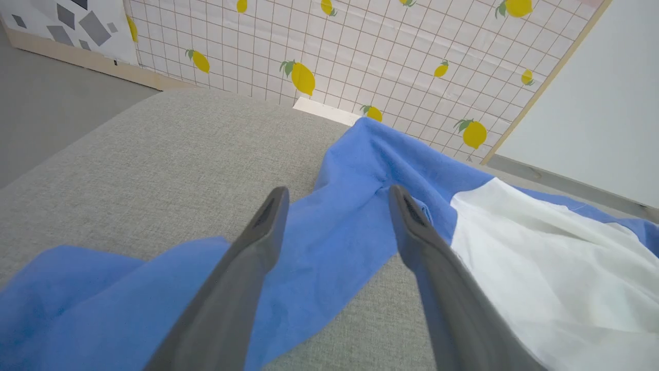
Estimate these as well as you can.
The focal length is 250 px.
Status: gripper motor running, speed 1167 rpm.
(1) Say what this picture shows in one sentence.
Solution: Two dark gripper fingers reach over blue and white fabric lying on a gray surface.
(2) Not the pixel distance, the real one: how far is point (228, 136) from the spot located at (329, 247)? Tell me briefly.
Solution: Looks like 6.5 inches.
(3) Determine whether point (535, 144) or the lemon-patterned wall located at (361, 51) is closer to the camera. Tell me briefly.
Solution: the lemon-patterned wall located at (361, 51)
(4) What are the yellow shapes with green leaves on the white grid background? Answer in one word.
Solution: Lemons
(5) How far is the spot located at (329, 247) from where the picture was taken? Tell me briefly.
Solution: That's 7.4 inches.
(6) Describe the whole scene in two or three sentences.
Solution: Blue fabric stretches across a gray textured surface, with white fabric next to it on the right. Two dark gripper fingers extend up from the bottom of the view. Behind the surface is a white wall covering with a dark grid and a lemon print, and a plain pale panel stands at the right.
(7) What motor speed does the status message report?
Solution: 1167 rpm
